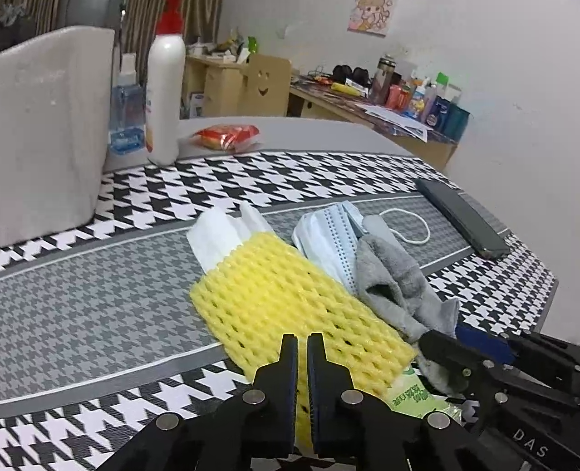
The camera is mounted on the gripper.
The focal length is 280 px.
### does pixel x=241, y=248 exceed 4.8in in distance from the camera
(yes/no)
Yes

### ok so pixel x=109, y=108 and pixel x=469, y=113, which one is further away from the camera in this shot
pixel x=469, y=113

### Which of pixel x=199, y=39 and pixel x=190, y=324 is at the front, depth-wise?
pixel x=190, y=324

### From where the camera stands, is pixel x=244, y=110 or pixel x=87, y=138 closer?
pixel x=87, y=138

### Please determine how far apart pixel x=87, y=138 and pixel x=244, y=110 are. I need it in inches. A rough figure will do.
47

